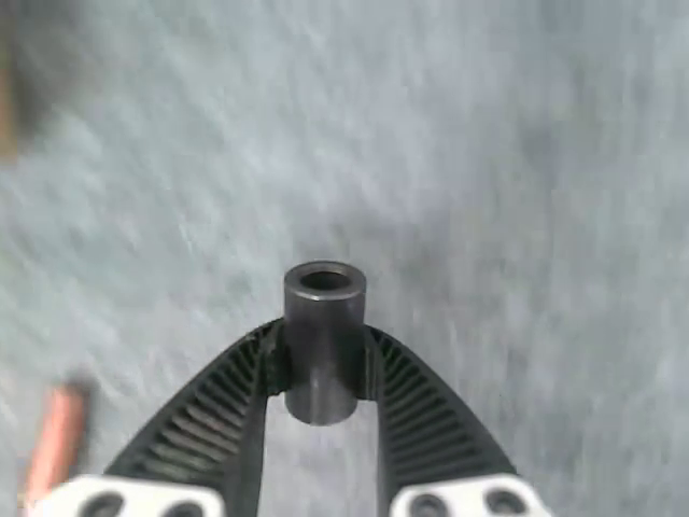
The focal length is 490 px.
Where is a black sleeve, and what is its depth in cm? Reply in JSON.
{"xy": [322, 306], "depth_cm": 10.8}
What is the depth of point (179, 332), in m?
0.174
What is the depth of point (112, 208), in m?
0.170
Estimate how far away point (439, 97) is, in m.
0.179
